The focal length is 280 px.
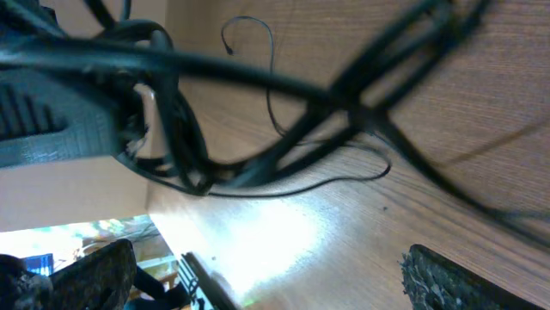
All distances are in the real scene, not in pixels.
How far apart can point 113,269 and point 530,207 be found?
0.267 metres

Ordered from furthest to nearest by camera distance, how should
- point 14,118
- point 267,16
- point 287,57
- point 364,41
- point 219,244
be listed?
point 219,244 → point 267,16 → point 287,57 → point 364,41 → point 14,118

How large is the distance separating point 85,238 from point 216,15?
2.344 m

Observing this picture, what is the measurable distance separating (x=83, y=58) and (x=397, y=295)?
0.318 m

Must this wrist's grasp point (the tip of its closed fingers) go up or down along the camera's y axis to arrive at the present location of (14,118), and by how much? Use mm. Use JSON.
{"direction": "up", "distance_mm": 45}

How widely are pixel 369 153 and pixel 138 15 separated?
75.4 centimetres

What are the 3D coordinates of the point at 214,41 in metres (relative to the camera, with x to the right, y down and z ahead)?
(-0.120, -0.232, 0.575)

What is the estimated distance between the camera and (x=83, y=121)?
74 millimetres

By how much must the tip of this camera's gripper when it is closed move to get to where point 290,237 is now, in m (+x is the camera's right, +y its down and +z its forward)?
(0.026, 0.083, 0.302)

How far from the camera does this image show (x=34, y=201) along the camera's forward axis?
74.2 cm

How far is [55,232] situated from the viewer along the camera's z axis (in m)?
2.077

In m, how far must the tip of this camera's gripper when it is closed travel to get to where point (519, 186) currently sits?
0.219

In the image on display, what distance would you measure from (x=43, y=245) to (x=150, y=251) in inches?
30.00

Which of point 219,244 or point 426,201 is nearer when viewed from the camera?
point 426,201

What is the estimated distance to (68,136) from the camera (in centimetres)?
7.7

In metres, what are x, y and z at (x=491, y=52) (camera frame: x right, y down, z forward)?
(0.176, -0.081, 0.222)

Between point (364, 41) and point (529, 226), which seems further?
point (364, 41)

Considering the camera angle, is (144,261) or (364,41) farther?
(144,261)

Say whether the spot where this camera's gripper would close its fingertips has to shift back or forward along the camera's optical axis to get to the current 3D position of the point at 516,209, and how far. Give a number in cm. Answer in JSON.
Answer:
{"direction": "forward", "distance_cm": 11.5}

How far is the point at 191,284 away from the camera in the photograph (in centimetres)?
59.1

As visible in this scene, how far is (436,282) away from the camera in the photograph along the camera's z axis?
0.254 ft

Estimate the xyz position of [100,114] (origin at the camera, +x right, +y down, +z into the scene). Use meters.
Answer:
(-0.045, -0.010, 0.073)

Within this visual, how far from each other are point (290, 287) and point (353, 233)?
14.4 centimetres

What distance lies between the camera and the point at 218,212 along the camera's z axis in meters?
0.554

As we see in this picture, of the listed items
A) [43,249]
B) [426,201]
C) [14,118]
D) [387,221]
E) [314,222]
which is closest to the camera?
[14,118]

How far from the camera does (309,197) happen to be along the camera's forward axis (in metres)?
0.370

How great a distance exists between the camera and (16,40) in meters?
0.070
